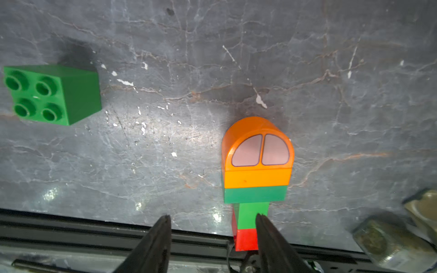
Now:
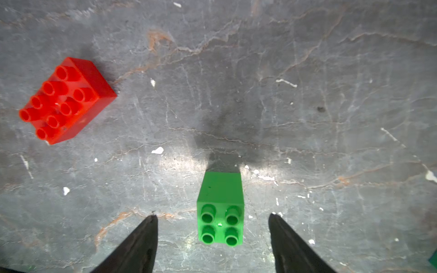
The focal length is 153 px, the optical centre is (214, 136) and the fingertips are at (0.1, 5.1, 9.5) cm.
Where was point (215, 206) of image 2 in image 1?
[27, 76]
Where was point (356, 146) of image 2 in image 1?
[203, 61]
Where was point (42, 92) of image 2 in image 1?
out of view
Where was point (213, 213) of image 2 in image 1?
[21, 80]
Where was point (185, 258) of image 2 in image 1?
[52, 167]
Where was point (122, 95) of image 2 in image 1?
out of view
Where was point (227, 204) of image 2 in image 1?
[41, 75]
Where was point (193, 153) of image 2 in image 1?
[37, 38]
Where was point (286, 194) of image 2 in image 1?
[147, 104]
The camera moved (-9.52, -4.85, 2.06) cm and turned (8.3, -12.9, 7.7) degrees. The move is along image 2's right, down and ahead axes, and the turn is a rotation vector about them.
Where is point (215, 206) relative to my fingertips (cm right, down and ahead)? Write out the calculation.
Match in image 1: (27, 76)
Lens distortion: small
Without the rotation = (27, 76) rotated by (-8.3, 12.9, -7.7) degrees = (96, 127)
Parallax in x = 96 - 215 = -119 px
Pixels from centre = 96 - 214 = -118 px
Depth = (focal length × move right - pixels from centre × move ahead) / parallax = (153 × (-9.52) - (-118) × 2.06) / (-119) = (-1456.56 - (-243.08)) / (-119) = -1213.48 / (-119) = 10.2 cm
Right of the camera ≈ 0.1 cm
Down from the camera ≈ 4.4 cm
Offset = (right, down, depth) - fingertips = (0.1, 4.4, 10.2) - (0.1, 5.1, 9.5) = (0.0, -0.7, 0.7) cm
Between the fingers? maybe
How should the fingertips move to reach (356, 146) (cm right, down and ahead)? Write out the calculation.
Match in image 1: (203, 61)
Lens distortion: small
Without the rotation = (203, 61) rotated by (-8.3, 12.9, -7.7) degrees = (229, 86)
Parallax in x = 229 - 356 = -127 px
Pixels from centre = 229 - 214 = 15 px
Depth = (focal length × move right - pixels from centre × move ahead) / parallax = (153 × (-9.52) - 15 × 2.06) / (-127) = (-1456.56 - 30.9) / (-127) = -1487.46 / (-127) = 11.7 cm
Right of the camera = (x - centre x) × depth / focal length = (356 - 214) × 11.7 / 153 = 10.9 cm
Down from the camera = (y - centre y) × depth / focal length = (146 - 136) × 11.7 / 153 = 0.8 cm
Offset = (right, down, depth) - fingertips = (10.9, 0.8, 11.7) - (0.1, 5.1, 9.5) = (10.8, -4.3, 2.2) cm
Between the fingers? no
